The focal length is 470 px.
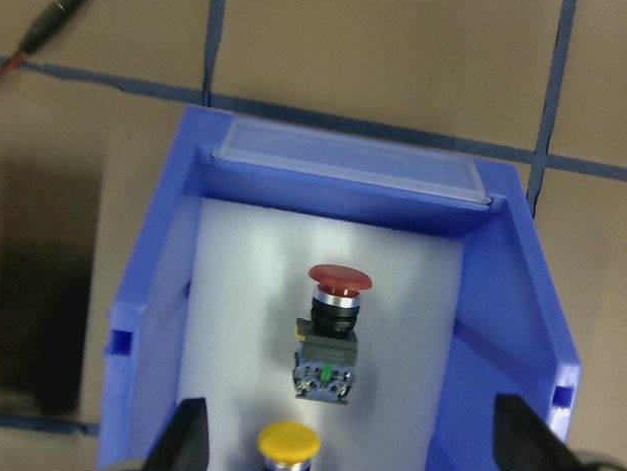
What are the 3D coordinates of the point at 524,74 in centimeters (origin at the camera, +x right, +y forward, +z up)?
(14.9, 33.1, 11.3)

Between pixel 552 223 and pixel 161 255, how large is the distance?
10.96 inches

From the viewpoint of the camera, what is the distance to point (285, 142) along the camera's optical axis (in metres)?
0.266

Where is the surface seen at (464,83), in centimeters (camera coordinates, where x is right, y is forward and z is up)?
(10.5, 32.8, 10.6)

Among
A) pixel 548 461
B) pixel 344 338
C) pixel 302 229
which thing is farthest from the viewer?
pixel 302 229

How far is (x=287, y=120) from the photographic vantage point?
1.055 feet

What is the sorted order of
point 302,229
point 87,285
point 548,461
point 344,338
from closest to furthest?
point 548,461
point 344,338
point 302,229
point 87,285

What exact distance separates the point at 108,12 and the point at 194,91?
0.073 meters

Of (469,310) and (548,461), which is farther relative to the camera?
(469,310)

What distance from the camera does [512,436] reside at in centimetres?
13.2

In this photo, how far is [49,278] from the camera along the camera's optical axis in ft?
1.041

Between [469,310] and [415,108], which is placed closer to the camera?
[469,310]

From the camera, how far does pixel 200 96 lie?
0.316m

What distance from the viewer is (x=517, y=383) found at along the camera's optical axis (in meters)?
0.239

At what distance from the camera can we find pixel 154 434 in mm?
247

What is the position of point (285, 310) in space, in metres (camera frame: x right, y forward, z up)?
(-0.018, 0.303, -0.048)

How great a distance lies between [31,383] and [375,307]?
242 mm

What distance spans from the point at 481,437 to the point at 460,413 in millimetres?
27

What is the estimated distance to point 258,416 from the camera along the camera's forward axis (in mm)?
308

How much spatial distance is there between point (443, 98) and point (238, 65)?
143 millimetres

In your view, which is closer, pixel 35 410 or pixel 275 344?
pixel 275 344

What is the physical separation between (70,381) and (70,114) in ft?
0.597

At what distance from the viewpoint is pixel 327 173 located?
258mm
